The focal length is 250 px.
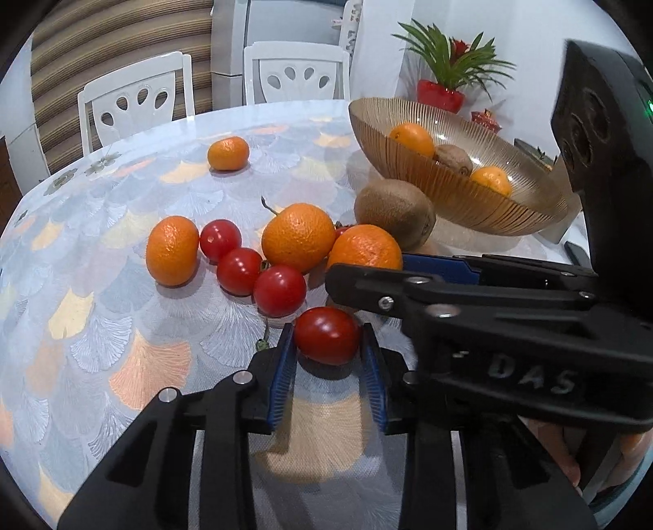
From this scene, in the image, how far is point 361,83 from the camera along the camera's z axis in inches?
28.93

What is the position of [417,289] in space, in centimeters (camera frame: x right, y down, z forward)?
(2.6, 0.6, 6.9)

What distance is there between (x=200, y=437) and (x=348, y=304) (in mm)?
95

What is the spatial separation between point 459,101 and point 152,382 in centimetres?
87.0

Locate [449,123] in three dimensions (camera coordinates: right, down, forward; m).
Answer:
(0.186, -0.221, 0.305)

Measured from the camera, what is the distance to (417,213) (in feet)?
0.492

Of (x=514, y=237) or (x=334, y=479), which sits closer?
(x=334, y=479)

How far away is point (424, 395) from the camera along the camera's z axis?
0.066 meters

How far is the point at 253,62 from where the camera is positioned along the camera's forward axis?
533mm

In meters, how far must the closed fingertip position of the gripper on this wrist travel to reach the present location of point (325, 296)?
0.029

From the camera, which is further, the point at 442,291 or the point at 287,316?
the point at 287,316

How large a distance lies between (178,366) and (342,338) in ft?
0.291

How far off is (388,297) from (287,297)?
58 millimetres

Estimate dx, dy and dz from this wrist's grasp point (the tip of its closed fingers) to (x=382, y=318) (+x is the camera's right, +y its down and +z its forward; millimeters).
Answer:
(33, -5, 17)

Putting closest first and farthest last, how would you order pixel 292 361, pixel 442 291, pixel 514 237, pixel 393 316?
1. pixel 442 291
2. pixel 393 316
3. pixel 292 361
4. pixel 514 237

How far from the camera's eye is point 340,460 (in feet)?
0.303

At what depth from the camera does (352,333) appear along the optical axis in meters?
0.111

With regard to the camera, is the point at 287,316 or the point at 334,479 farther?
the point at 287,316

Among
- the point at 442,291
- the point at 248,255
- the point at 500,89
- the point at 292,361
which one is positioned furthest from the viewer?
the point at 500,89

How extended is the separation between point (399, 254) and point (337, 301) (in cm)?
4.5

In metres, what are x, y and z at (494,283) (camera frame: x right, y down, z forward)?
(0.085, 0.007, 0.108)

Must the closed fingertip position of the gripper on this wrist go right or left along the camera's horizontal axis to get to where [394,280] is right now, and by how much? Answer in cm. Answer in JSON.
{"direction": "right", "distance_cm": 2.4}

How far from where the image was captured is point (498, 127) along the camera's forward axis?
521mm

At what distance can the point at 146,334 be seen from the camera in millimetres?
117

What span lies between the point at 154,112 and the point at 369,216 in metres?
0.725

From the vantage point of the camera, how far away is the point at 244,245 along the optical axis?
0.172 metres

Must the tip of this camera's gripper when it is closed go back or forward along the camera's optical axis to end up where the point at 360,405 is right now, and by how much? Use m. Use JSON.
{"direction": "back", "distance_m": 0.018}
